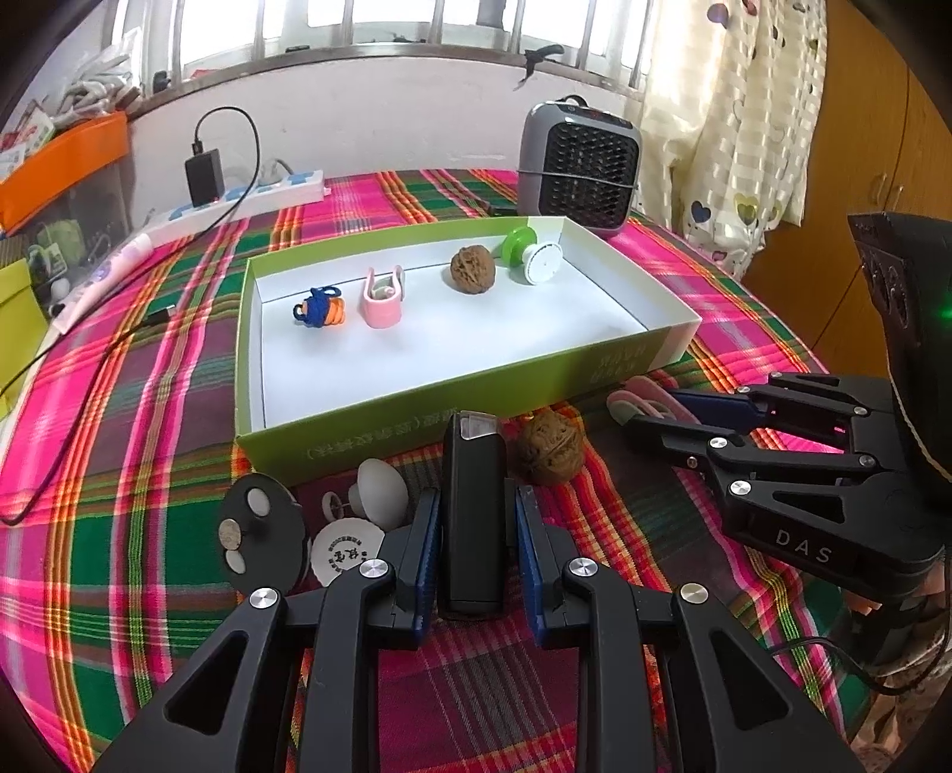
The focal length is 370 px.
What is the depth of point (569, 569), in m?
0.077
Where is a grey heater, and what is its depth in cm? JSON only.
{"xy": [580, 159], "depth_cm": 26.1}
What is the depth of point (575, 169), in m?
0.266
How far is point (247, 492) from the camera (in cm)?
10.3
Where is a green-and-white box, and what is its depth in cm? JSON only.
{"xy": [328, 398], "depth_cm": 16.2}
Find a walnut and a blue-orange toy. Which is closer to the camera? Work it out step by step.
Walnut: at (470, 267), depth ≈ 21.5 cm
Blue-orange toy: at (322, 310), depth ≈ 18.3 cm
Comparison: 18.3 < 21.5
Closer to the camera: blue-orange toy
